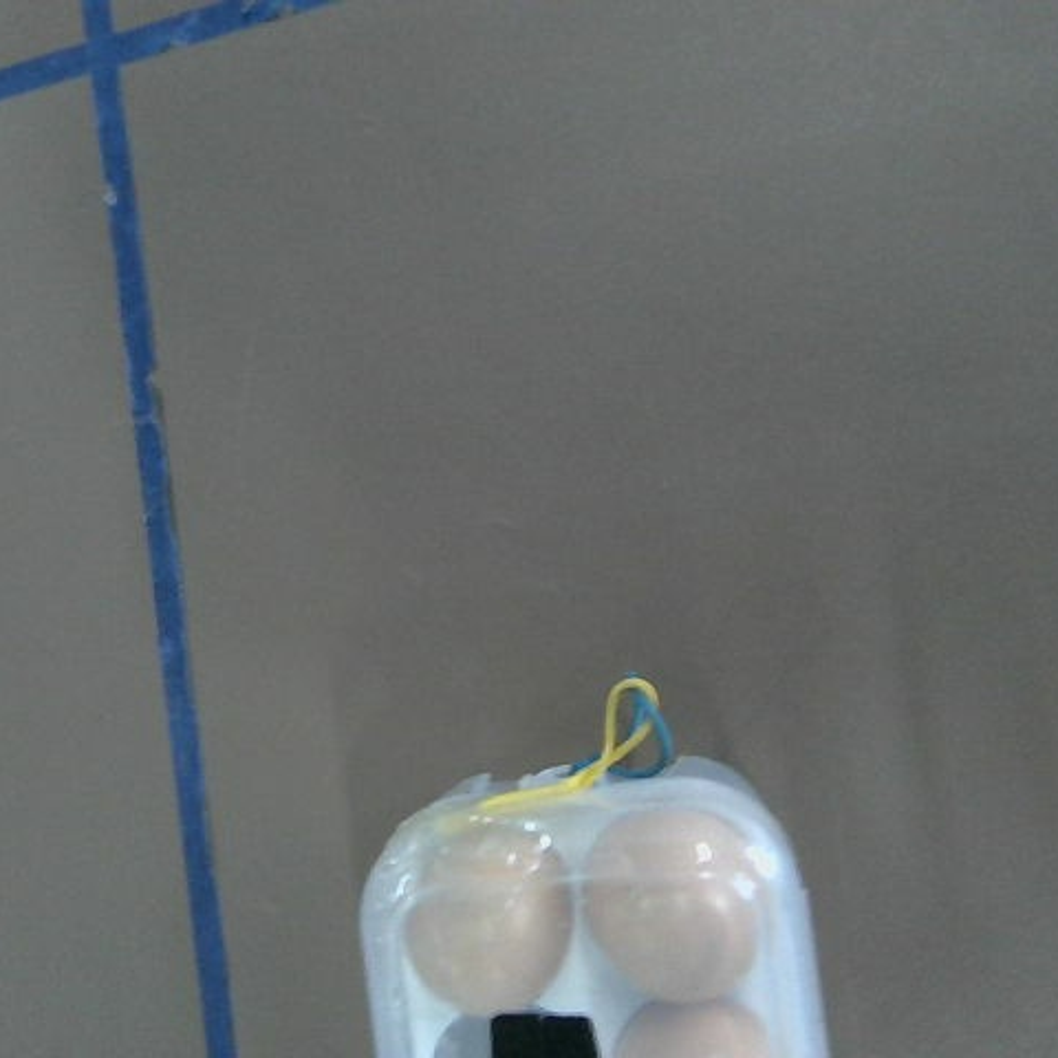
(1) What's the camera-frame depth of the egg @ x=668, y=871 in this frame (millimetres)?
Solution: 235 millimetres
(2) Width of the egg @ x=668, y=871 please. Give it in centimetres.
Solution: 3.8 centimetres
